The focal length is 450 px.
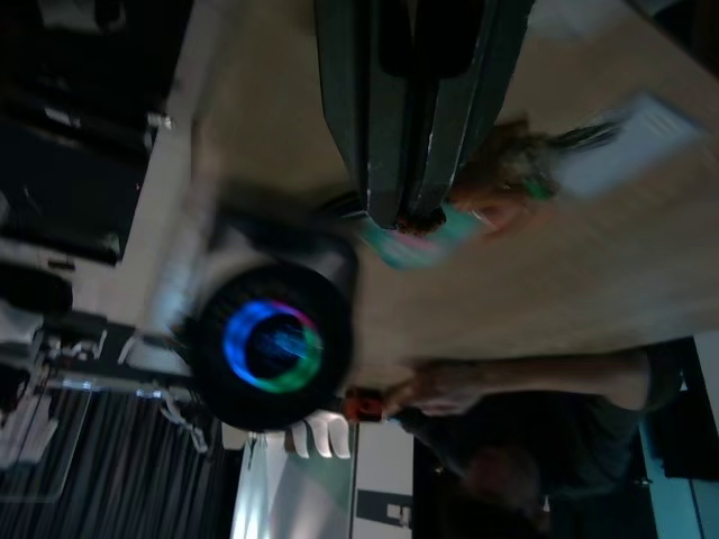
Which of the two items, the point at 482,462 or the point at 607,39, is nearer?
the point at 607,39

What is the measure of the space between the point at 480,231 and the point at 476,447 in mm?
719

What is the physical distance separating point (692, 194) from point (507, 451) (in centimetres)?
70.1

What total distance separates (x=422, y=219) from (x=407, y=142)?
24 mm

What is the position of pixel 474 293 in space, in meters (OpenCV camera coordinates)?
(0.132, 0.018, 0.499)

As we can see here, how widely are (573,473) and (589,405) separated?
151 mm

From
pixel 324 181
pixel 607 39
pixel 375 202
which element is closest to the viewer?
pixel 375 202

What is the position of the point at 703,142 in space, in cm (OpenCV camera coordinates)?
(20.4, -8.0, 25.7)

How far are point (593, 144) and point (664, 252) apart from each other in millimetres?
194

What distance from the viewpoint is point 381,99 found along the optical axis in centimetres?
6.8

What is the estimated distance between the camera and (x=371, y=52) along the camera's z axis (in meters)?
0.063

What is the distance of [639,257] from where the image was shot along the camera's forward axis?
404 millimetres

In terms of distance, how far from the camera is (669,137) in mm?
253

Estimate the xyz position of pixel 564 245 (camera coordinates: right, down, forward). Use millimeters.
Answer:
(181, -28, 386)

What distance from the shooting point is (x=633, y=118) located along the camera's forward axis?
241 mm

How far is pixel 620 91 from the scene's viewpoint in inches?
8.89

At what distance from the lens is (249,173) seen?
0.985 ft

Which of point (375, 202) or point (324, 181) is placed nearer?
point (375, 202)

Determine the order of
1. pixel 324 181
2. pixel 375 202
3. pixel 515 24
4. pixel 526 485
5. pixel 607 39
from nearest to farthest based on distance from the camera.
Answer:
1. pixel 515 24
2. pixel 375 202
3. pixel 607 39
4. pixel 324 181
5. pixel 526 485

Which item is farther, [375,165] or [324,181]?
[324,181]

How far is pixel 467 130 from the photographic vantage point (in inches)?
2.89

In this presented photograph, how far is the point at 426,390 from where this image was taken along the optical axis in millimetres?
806

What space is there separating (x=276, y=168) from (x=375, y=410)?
849 millimetres
